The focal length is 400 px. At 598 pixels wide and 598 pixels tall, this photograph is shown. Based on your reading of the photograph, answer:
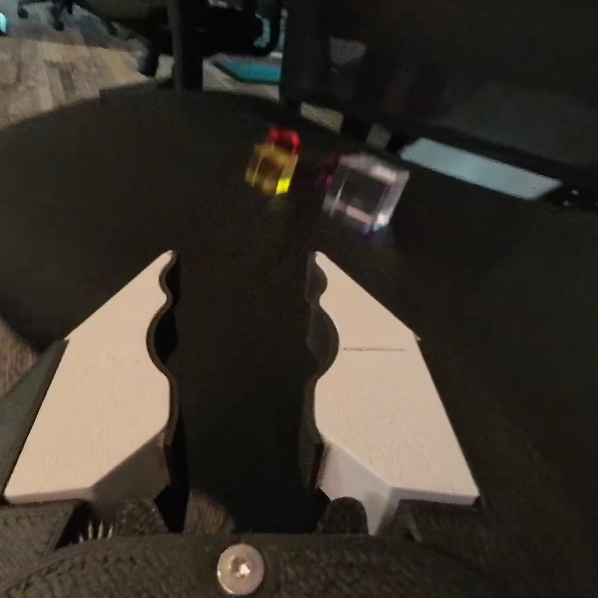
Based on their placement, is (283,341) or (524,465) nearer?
(524,465)

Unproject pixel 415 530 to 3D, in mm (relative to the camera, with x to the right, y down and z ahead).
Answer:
(16, 33, 62)

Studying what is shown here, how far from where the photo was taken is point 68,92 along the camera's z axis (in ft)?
5.441

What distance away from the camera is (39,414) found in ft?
0.228

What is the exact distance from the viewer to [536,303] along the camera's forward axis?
25.7 centimetres

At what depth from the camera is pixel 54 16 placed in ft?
8.362

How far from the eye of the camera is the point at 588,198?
55.0 cm

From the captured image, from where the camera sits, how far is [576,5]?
418 mm

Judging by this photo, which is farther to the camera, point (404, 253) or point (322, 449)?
point (404, 253)

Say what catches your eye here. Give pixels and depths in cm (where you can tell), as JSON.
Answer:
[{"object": "yellow cube", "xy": [272, 171], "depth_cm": 29.1}, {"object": "black chair seat", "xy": [78, 202], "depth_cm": 22.2}, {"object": "red cube", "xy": [285, 137]}, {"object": "clear cube", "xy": [362, 191]}]

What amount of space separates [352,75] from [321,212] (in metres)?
0.327

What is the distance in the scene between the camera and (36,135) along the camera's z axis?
0.253 meters

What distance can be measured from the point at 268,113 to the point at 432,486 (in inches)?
17.59

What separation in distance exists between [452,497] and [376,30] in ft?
1.784

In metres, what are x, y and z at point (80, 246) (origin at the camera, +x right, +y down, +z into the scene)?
(-0.120, -0.029, 0.202)

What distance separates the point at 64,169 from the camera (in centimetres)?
23.8

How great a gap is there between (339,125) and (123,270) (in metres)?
0.500
